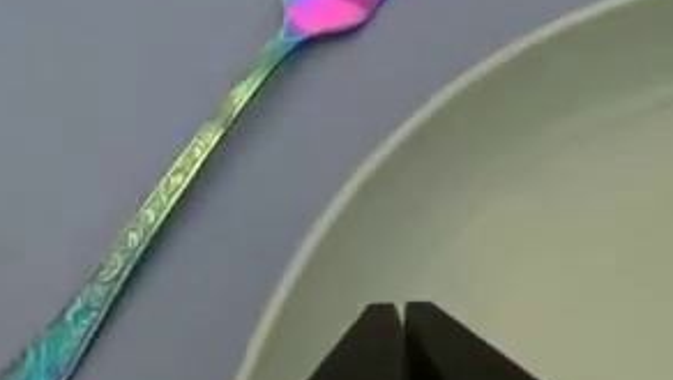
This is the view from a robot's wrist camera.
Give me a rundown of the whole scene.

A pale green round plate or shallow dish fills the right side, partly out of frame. To its left, a utensil with a rainbow metallic finish and a patterned handle lies diagonally on a plain grey-blue surface. The dark gripper tips show at the bottom edge, over the dish.

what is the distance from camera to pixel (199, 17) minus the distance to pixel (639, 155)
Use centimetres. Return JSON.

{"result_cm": 2.8}

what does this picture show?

A wrist-camera view of an iridescent utensil lying beside a large pale green dish on a grey-blue surface, with dark gripper tips at the bottom.

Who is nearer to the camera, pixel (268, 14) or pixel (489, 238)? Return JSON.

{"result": "pixel (489, 238)"}

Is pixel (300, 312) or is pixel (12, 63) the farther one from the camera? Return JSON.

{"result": "pixel (12, 63)"}

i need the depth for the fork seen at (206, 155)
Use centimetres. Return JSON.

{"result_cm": 18.6}

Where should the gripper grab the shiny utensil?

Across the middle of its handle.

